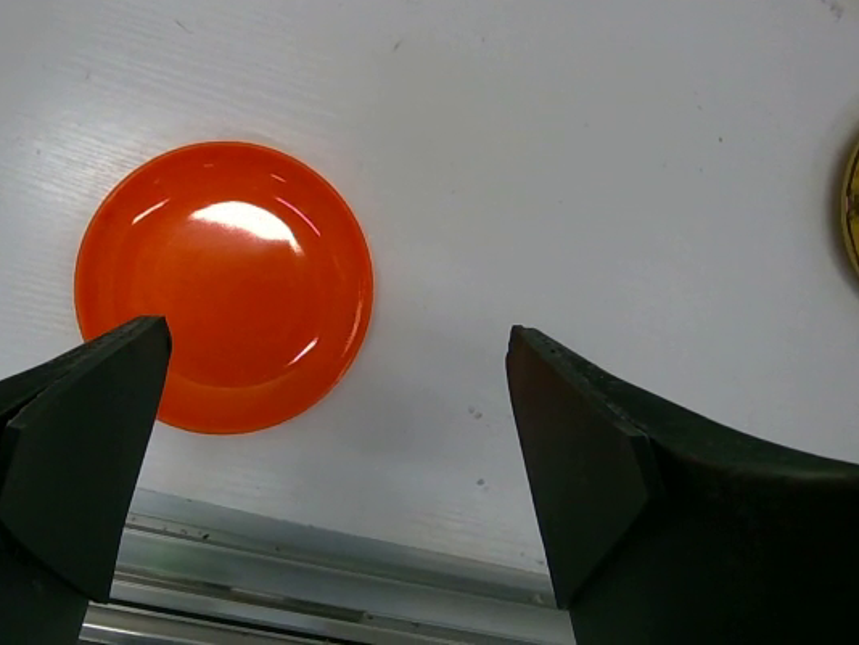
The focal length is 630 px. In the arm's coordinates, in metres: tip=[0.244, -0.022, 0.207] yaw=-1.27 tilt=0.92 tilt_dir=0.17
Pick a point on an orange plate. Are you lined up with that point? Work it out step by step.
Orange plate: at (224, 238)
Where the gripper would land if lowered vertically: (291, 303)
Error right in the picture ≈ -0.035 m
Error up in the picture ≈ 0.035 m
Picture right, in the arm's axes = (cos(yaw), sin(yaw)) = (cos(-1.27), sin(-1.27)) = (0.296, -0.955)
Picture up, in the arm's axes = (-sin(yaw), cos(yaw)) = (0.955, 0.296)
Move = error right × picture right + error up × picture up = -0.035 × (0.296, -0.955) + 0.035 × (0.955, 0.296) = (0.023, 0.044) m
Target = tip + move = (0.244, -0.022) + (0.023, 0.044) = (0.267, 0.022) m
Length of the move = √(0.023² + 0.044²) = 0.050 m
Lined up (within 0.02 m)? 0.050 ≥ 0.02, so no
